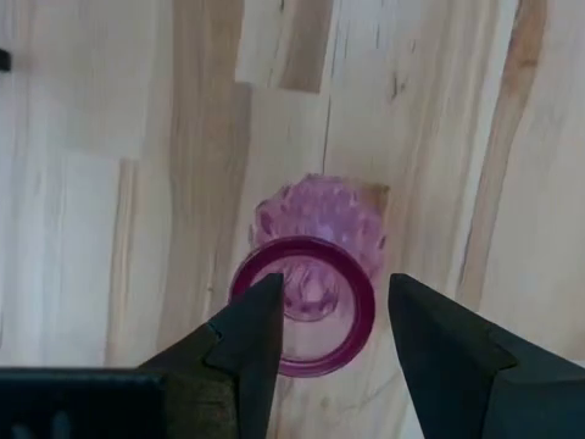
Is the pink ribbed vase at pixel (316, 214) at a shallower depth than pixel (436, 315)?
nope

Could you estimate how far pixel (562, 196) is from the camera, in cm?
about 19.6 cm

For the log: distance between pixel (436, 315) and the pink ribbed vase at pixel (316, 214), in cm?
about 13.0 cm

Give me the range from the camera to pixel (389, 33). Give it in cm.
about 19.4 cm

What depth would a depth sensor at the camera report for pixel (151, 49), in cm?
about 20.6 cm

